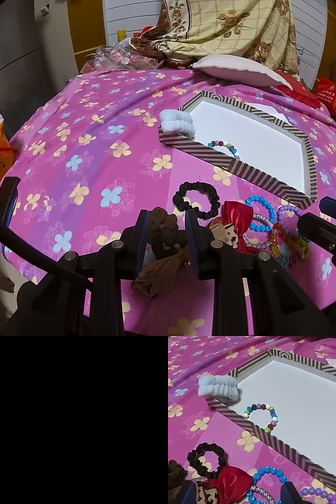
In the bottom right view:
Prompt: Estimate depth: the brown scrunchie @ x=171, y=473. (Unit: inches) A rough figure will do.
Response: 10 inches

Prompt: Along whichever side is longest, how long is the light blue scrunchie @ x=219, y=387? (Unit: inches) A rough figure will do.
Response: 3 inches

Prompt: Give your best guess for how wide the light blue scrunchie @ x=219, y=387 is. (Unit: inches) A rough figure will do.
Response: 2 inches

